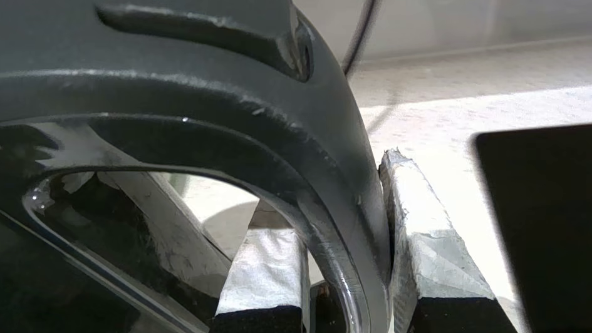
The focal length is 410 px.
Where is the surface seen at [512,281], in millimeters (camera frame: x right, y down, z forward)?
(159, 84, 288)

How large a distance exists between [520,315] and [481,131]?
0.18 meters

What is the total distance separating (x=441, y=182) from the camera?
1.169 ft

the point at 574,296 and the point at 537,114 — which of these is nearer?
the point at 574,296

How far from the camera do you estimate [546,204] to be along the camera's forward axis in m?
0.32

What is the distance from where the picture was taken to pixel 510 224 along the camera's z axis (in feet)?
1.04

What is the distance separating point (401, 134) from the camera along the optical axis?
1.312ft

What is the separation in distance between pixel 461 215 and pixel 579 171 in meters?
0.11

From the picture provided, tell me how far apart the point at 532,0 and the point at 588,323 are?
247 mm

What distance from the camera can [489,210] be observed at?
330mm

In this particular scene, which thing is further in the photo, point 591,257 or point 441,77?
point 441,77

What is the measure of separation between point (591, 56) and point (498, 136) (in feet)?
0.36

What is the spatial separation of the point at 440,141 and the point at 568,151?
0.11 m

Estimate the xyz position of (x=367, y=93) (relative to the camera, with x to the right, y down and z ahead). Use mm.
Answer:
(73, -75, 421)

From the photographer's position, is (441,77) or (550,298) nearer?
(550,298)

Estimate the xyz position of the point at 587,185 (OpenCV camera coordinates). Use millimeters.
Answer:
(241, 16, 327)

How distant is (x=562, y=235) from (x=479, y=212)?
6.1 centimetres

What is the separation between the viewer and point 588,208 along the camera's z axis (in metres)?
0.31

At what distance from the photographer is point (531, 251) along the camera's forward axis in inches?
11.68

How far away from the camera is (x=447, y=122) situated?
1.306 ft

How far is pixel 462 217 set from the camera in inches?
12.96
